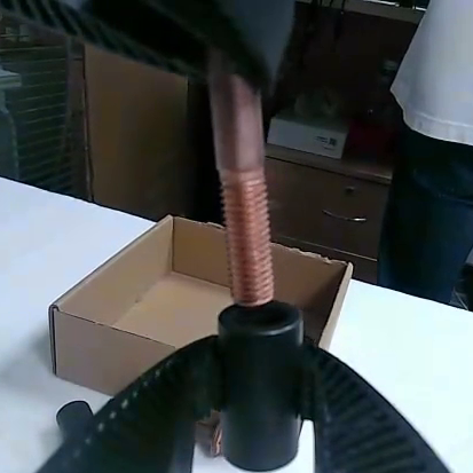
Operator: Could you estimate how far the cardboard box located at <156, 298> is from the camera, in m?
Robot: 0.400
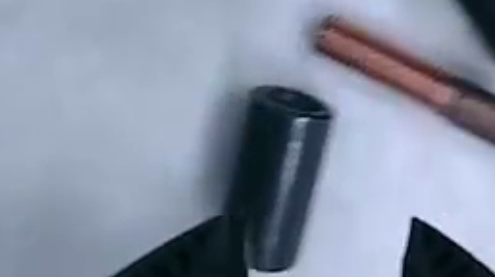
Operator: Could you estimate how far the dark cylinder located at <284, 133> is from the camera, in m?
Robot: 0.162
